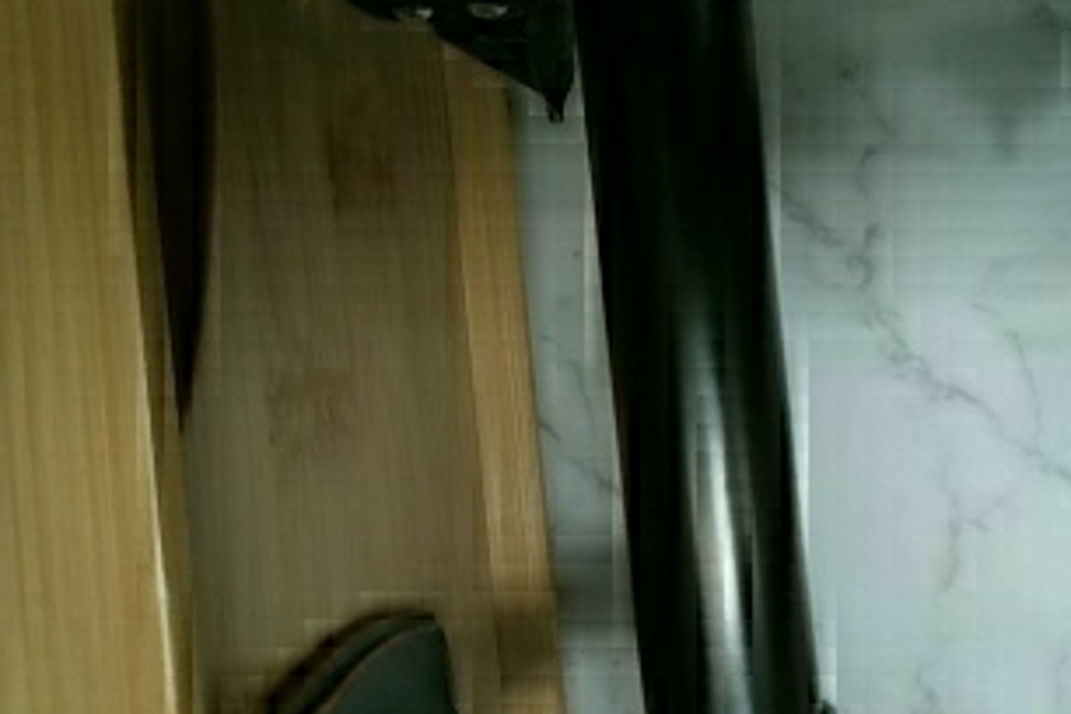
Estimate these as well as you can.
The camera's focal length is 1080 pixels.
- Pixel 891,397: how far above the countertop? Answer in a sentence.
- It's 0.0 centimetres up.
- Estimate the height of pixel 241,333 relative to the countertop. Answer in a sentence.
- Its height is 10.3 centimetres.
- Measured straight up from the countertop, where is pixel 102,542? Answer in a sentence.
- Its height is 13.1 centimetres.
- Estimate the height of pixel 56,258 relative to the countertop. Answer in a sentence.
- Its height is 13.1 centimetres.
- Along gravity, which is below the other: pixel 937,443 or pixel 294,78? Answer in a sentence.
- It's pixel 937,443.
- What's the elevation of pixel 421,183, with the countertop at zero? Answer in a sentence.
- It's 4.3 centimetres up.
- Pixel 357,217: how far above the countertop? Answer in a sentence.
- It's 6.9 centimetres up.
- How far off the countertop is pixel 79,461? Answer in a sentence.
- Its height is 13.1 centimetres.
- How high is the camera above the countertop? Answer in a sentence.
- It's 21.6 centimetres up.
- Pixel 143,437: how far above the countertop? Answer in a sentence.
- It's 13.1 centimetres up.
